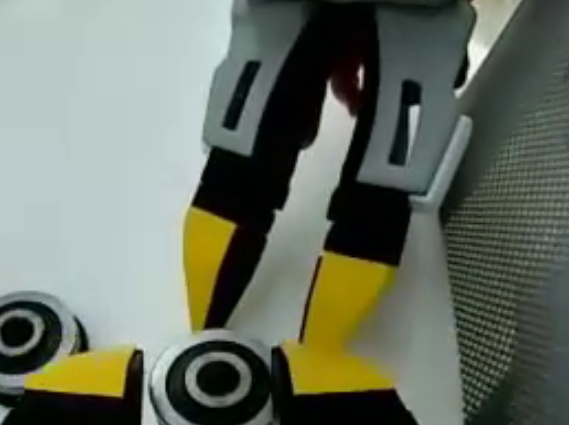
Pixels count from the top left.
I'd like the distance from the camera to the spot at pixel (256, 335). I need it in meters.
0.167 meters
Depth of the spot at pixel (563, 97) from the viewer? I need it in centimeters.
19.1 centimeters
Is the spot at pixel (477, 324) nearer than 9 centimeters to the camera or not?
No
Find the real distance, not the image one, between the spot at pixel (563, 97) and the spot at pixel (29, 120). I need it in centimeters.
30.7 centimeters
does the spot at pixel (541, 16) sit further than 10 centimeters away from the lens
Yes
